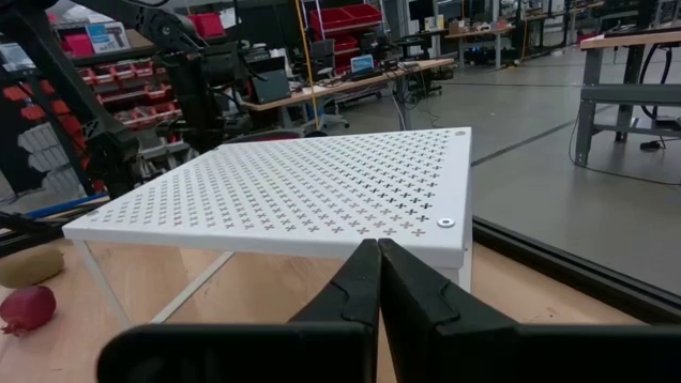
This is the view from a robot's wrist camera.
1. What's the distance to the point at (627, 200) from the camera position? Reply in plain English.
The range from the camera to the point at (627, 200) is 1914 millimeters.
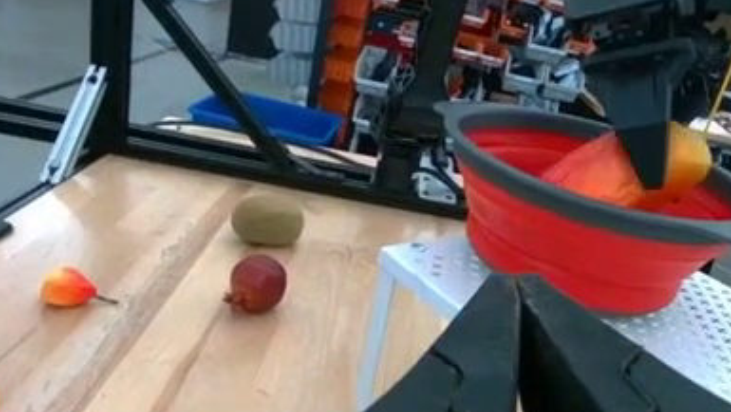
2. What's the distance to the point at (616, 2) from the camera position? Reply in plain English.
The range from the camera to the point at (616, 2) is 285 millimeters.
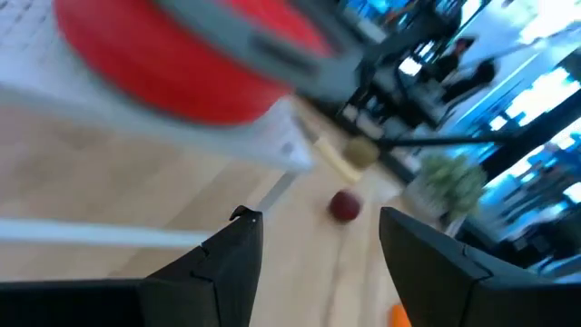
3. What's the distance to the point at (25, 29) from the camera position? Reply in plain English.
The range from the camera to the point at (25, 29) is 153 millimeters.
